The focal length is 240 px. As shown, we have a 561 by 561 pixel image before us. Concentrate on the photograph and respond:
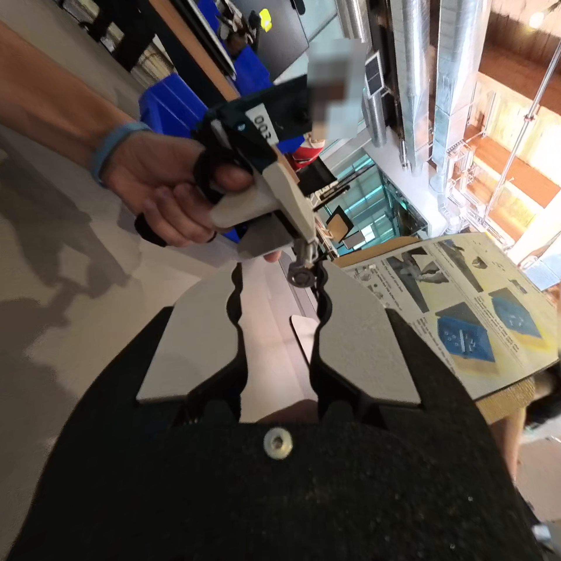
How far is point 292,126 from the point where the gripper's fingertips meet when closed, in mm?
166

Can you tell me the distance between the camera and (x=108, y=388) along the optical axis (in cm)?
6.3

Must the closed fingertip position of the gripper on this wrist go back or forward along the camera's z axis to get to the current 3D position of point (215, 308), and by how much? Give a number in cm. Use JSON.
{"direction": "back", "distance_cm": 5.3}

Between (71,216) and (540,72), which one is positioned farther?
(540,72)

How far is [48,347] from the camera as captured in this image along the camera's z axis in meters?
0.151

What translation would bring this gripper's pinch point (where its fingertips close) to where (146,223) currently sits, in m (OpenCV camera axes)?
(-0.114, -0.039, 0.058)

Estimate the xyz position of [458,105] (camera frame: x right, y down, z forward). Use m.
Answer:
(2.302, -2.268, 3.053)

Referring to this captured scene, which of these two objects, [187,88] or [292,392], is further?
[187,88]

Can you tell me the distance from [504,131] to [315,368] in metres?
5.006

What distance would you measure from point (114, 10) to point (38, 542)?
98.1 centimetres

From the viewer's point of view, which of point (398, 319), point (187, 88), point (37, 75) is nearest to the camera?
point (398, 319)

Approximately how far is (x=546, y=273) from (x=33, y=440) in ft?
14.100

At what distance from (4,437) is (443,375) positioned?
0.200 m

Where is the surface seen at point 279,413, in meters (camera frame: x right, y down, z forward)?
(-0.001, 0.115, 0.203)

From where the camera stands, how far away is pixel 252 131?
0.159m

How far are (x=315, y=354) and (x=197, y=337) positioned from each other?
3.9 centimetres

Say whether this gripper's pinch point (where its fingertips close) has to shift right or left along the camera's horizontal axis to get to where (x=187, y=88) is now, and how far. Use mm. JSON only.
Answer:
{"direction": "left", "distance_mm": 158}

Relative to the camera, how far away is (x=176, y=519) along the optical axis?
0.130 feet

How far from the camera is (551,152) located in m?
2.891

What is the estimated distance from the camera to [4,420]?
122 millimetres

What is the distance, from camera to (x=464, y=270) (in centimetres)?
47.1

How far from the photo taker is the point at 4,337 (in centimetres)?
13.7

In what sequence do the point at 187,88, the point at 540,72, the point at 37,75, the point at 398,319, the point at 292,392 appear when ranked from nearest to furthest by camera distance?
the point at 398,319, the point at 37,75, the point at 292,392, the point at 187,88, the point at 540,72

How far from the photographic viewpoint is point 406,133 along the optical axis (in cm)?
442.0

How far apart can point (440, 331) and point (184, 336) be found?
0.460m

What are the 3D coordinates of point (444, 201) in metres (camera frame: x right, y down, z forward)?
(3.147, -1.519, 4.522)

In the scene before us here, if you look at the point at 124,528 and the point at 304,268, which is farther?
the point at 304,268
